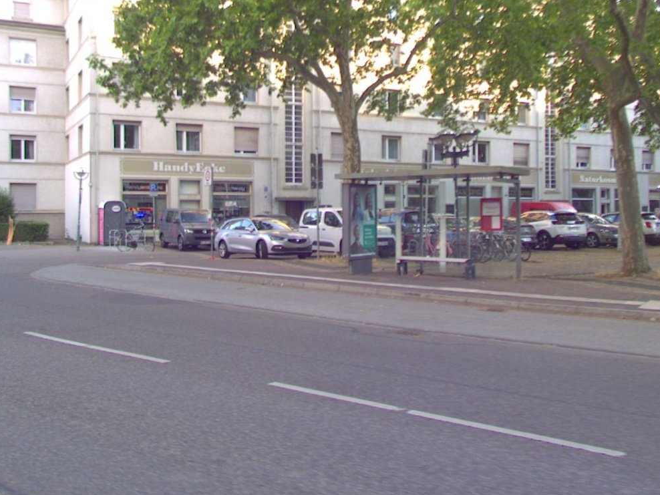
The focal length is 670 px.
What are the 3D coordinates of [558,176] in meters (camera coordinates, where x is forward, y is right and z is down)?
(51.88, 17.19, -5.32)

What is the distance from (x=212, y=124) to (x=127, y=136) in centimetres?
749

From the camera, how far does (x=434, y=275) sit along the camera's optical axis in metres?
16.8

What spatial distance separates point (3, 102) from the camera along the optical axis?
131ft

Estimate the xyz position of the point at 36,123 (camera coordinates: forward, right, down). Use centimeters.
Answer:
(4093, -1883, -770)

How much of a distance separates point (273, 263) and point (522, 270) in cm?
726

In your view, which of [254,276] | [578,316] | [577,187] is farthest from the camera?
[577,187]

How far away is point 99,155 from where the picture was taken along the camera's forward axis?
34.4 m

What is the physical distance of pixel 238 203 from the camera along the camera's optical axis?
3881 cm

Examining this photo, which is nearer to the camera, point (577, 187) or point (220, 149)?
point (220, 149)

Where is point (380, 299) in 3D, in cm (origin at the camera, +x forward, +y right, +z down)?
(1370, 99, 102)

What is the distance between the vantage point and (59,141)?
41.7 metres

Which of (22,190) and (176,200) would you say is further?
(22,190)

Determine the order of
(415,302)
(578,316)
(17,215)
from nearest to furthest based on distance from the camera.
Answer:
(578,316), (415,302), (17,215)

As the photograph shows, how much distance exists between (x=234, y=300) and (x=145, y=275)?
5.98 m

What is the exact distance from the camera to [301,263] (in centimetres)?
2045

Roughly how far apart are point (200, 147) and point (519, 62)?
62.2ft

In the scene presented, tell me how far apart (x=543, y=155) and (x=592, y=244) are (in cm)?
2278

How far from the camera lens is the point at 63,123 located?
1644 inches

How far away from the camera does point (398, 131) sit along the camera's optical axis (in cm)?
4408

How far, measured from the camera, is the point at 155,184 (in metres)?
36.1

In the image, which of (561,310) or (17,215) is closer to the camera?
(561,310)

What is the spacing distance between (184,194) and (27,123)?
12507 mm
